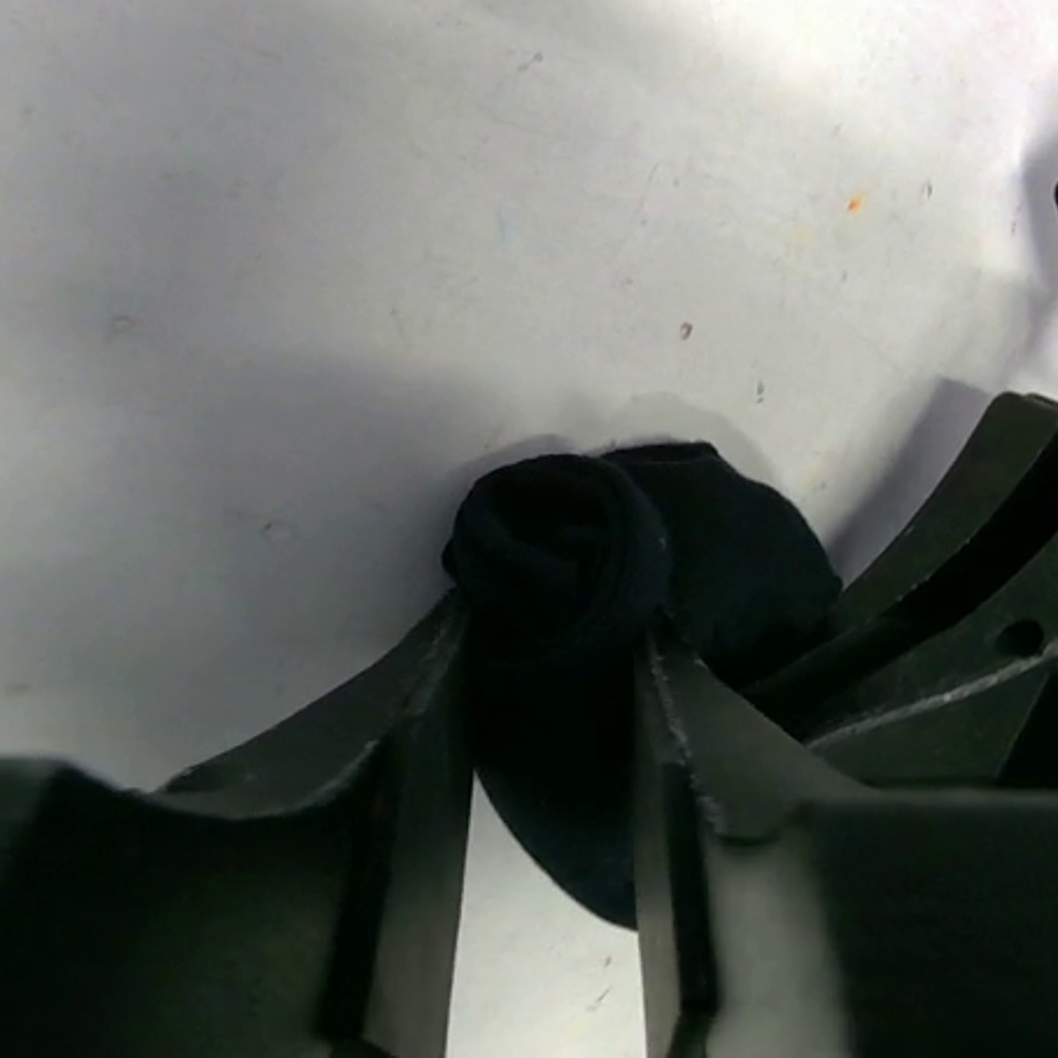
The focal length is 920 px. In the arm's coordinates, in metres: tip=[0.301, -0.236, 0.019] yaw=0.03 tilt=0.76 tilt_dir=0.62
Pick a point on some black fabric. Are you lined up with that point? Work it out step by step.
Black fabric: at (567, 555)
Spot straight below the gripper: (556, 613)
Offset right in the image ≈ -0.002 m
Offset up in the image ≈ 0.013 m
Image right, in the arm's axes = (cos(yaw), sin(yaw)) = (cos(0.03), sin(0.03)) = (1.000, 0.030)
Image up, in the arm's axes = (-sin(yaw), cos(yaw)) = (-0.030, 1.000)
Move = offset right × image right + offset up × image up = -0.002 × (1.000, 0.030) + 0.013 × (-0.030, 1.000) = (-0.002, 0.013) m
Goal = tip + move = (0.301, -0.236) + (-0.002, 0.013) = (0.299, -0.223) m
Distance to move = √((-0.002)² + 0.013²) = 0.013 m
Lined up (within 0.02 m)? 0.013 < 0.02, so yes
